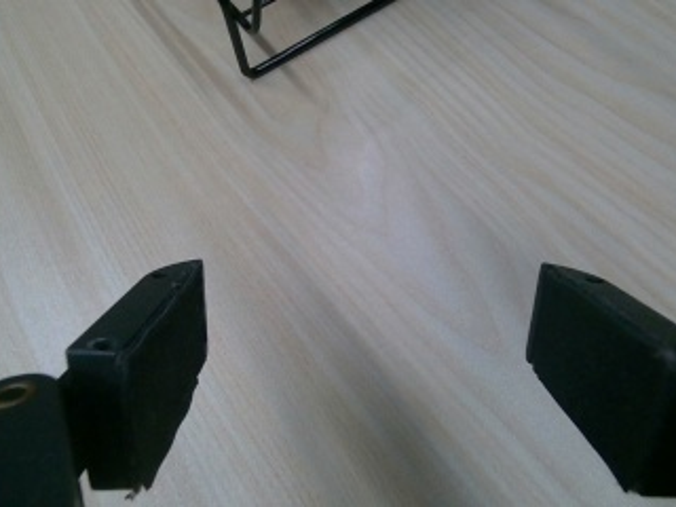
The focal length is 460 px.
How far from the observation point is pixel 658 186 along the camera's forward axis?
0.18 m

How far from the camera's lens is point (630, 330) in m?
0.07

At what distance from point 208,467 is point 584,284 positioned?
120 mm

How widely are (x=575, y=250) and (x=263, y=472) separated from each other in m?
0.13

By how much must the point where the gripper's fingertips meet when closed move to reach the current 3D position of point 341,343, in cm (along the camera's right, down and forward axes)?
(-0.4, 2.4, 4.4)

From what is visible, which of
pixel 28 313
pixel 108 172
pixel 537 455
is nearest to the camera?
pixel 537 455

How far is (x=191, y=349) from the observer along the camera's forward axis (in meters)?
0.09

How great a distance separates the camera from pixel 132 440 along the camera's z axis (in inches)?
2.61

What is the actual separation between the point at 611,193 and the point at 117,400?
18.3cm

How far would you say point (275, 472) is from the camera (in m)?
0.14

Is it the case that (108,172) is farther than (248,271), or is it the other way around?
(108,172)

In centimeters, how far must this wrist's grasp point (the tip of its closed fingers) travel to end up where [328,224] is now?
6.6

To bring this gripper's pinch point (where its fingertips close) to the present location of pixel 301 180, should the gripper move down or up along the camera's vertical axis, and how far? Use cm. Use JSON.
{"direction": "up", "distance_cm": 3.6}

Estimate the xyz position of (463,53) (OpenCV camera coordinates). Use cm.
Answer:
(5.7, -9.1, 21.1)

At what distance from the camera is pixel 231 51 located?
21.4 cm

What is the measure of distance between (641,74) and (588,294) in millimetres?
171

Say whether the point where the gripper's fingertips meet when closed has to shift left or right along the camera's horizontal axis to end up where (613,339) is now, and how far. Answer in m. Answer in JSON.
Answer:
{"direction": "right", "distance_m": 0.040}

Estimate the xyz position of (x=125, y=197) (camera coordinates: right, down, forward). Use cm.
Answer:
(-8.7, -2.3, 18.4)

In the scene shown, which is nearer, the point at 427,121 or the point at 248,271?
the point at 248,271

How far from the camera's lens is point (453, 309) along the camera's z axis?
0.16 meters

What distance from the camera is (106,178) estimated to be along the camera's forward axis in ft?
0.62

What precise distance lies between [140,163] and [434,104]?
0.419 ft

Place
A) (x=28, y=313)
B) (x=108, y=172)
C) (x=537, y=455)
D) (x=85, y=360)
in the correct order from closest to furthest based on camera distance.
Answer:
(x=85, y=360), (x=537, y=455), (x=28, y=313), (x=108, y=172)

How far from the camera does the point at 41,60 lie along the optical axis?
0.22 metres

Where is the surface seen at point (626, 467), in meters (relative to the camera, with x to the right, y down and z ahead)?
(0.045, 0.034, 0.073)

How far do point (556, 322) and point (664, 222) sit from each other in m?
0.12

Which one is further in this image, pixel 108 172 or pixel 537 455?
pixel 108 172
